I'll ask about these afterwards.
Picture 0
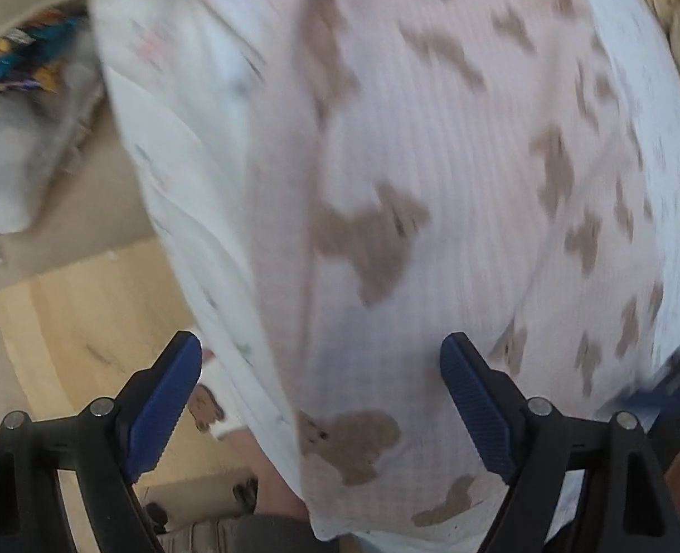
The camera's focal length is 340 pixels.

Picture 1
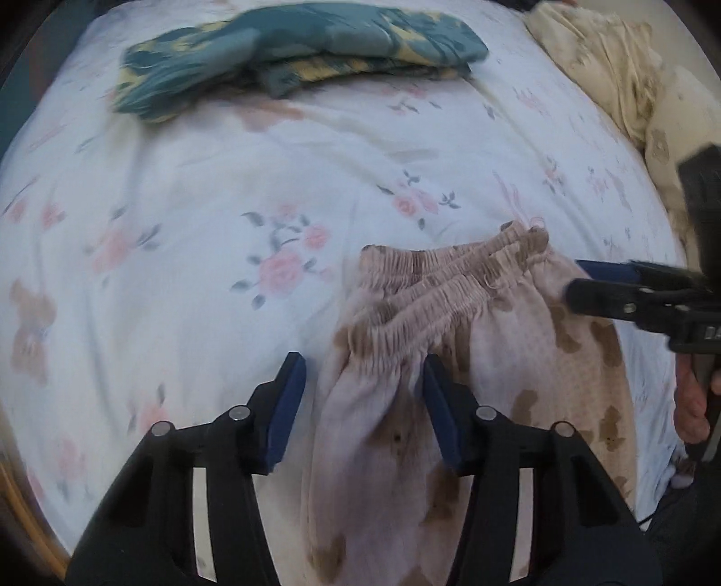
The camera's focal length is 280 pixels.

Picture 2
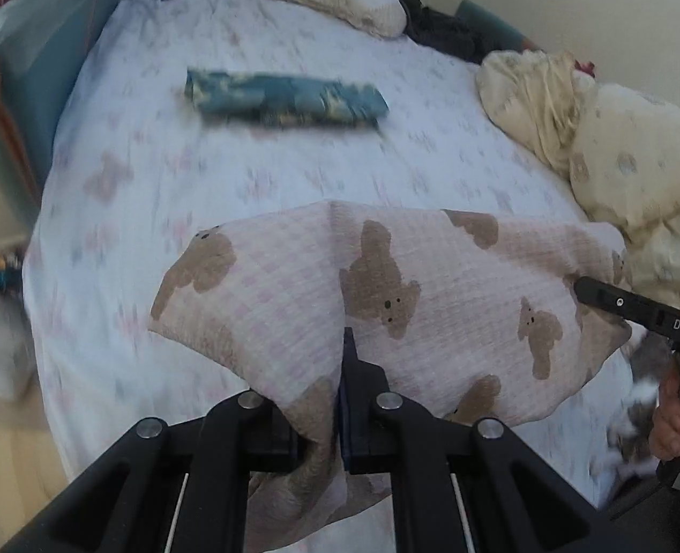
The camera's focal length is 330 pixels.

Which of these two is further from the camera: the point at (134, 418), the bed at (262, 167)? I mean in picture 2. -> The bed at (262, 167).
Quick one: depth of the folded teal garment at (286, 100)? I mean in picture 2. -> 40.7 centimeters.
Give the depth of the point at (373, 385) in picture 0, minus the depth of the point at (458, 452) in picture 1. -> 6.2 centimeters.
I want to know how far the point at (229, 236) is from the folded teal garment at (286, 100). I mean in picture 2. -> 37.6 centimeters.
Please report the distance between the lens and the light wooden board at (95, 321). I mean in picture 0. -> 38.9 centimeters.
